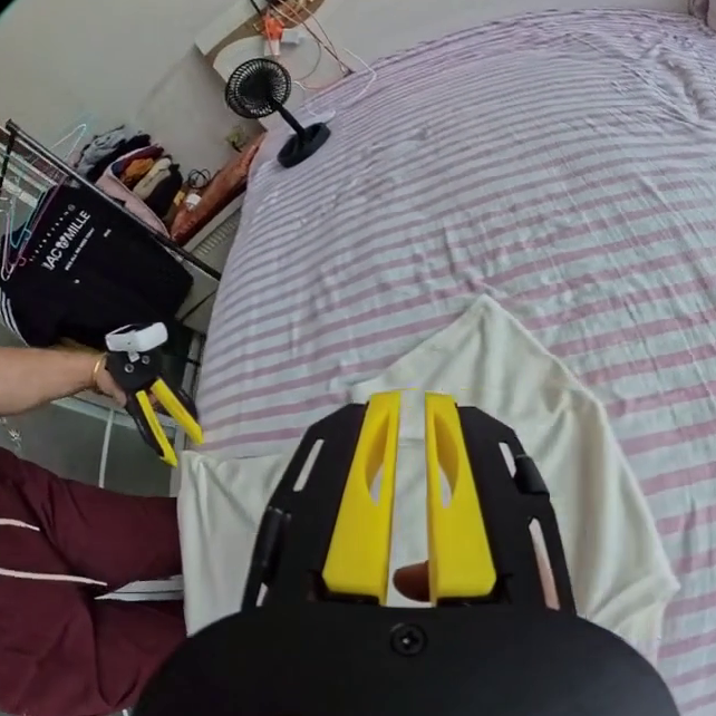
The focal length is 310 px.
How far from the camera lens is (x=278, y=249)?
1.992ft

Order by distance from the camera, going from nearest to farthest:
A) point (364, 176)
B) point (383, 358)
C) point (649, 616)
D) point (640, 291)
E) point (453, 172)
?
point (649, 616)
point (640, 291)
point (383, 358)
point (453, 172)
point (364, 176)

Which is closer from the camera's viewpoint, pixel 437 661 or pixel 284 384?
pixel 437 661

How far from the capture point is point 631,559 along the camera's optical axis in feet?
0.435

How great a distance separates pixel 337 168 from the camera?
24.65 inches

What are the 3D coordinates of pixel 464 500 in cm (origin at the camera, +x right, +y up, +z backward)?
(2.6, -3.5, -6.8)

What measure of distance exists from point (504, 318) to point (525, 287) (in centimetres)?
4.6

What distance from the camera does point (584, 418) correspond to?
0.657ft

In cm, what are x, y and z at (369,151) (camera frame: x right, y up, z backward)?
(1.0, 43.5, -58.9)

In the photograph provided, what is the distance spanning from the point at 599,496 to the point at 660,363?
0.447ft

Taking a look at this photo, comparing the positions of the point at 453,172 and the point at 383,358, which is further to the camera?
the point at 453,172

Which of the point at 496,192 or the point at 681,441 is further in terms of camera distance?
the point at 496,192

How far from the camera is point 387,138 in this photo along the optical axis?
22.71 inches

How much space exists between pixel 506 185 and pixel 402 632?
1.543 feet

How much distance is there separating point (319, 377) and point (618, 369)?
1.101 feet

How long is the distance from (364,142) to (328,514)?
2.492 feet

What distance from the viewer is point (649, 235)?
0.749ft

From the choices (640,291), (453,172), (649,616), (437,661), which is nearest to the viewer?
(437,661)

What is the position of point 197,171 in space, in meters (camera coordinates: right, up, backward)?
(-0.782, 0.893, -1.277)

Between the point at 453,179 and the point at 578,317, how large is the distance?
11.60 inches

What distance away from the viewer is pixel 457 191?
40.6 centimetres

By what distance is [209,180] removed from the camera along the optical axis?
126.8 centimetres

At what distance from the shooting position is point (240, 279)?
64.0cm
